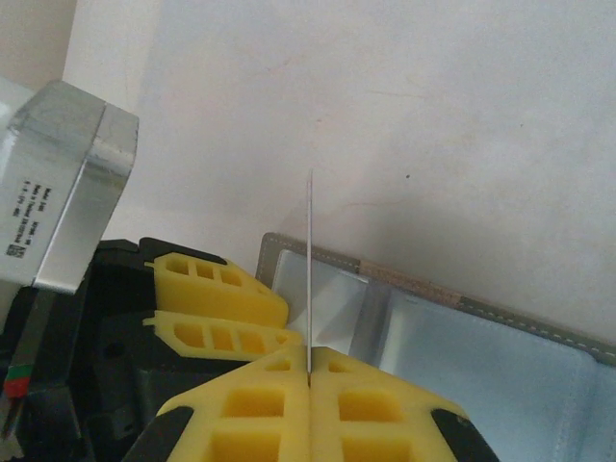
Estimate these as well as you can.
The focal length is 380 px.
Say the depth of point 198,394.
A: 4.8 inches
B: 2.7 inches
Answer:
B: 2.7 inches
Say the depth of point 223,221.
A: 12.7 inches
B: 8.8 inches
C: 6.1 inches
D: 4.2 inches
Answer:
B: 8.8 inches
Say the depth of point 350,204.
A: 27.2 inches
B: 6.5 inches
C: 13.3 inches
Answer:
B: 6.5 inches
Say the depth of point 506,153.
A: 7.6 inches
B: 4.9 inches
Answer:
B: 4.9 inches
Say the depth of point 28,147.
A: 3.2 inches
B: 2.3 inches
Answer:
A: 3.2 inches
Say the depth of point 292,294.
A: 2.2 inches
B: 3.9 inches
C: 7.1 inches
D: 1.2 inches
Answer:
C: 7.1 inches
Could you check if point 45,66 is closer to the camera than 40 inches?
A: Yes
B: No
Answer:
A: Yes
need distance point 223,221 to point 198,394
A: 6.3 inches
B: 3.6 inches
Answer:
A: 6.3 inches
